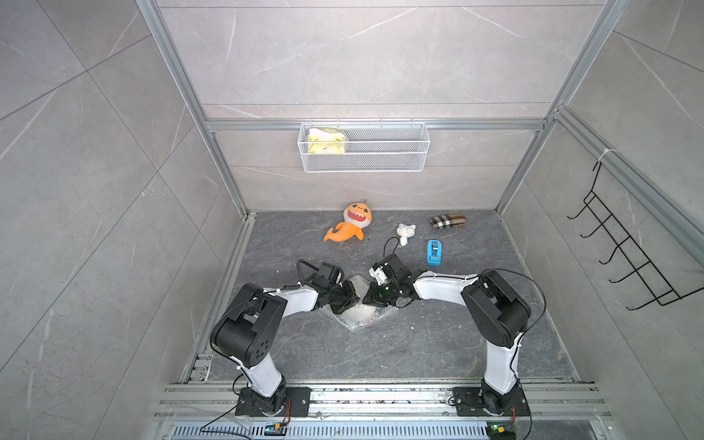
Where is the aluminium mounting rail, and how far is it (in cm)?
(197, 402), 76.5 cm
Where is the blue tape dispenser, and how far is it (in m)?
(435, 246), 1.045 m
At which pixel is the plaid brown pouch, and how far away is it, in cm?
(444, 220), 114.5 cm
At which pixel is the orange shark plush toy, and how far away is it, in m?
(357, 216), 1.093 m
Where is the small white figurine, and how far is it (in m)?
(404, 231), 1.109 m
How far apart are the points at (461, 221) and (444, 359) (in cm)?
57.7
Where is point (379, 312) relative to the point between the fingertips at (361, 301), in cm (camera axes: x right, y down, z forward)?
6.1, 3.2, -2.5
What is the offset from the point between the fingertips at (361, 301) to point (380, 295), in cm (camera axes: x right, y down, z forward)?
5.9, -4.0, -8.4
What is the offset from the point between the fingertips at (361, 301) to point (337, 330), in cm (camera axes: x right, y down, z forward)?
-7.9, 8.4, -4.1
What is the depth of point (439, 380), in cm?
80.6
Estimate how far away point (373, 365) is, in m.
0.816
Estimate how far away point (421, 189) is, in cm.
118.0
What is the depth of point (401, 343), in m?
0.856
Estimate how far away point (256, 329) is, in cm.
47.8
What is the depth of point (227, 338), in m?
0.476
